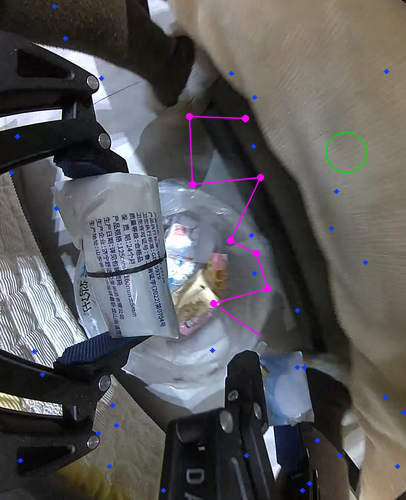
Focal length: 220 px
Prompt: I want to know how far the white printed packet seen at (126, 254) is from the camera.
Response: 8.2 centimeters

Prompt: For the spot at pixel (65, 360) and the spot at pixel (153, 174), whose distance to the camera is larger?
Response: the spot at pixel (153, 174)

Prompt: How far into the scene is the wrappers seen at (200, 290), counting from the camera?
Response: 34.7 centimeters

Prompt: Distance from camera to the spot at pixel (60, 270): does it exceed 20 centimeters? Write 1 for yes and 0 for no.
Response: 1

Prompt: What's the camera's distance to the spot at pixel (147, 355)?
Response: 26.4 centimeters

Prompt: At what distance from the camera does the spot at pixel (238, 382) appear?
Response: 7.8 centimeters

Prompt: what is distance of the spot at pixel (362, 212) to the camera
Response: 6.8 centimeters

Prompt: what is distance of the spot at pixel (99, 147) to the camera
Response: 7.1 centimeters

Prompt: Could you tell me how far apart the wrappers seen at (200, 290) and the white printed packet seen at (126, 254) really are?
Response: 27.3 centimeters

